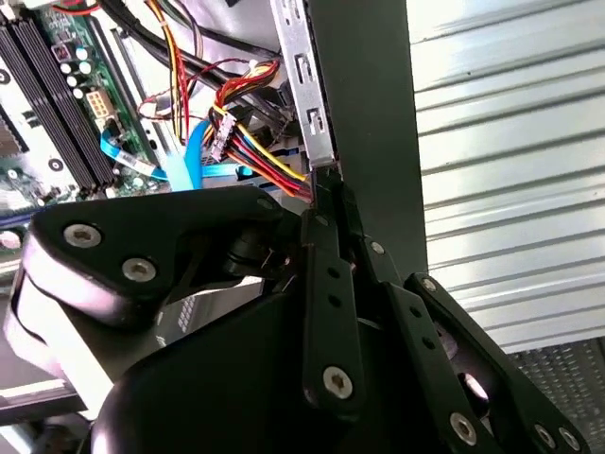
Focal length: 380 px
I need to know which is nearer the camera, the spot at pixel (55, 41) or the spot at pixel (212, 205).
spot at pixel (212, 205)

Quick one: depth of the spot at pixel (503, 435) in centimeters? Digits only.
8.5

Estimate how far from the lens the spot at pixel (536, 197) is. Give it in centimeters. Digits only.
38.8

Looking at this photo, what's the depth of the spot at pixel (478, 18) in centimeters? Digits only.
29.7

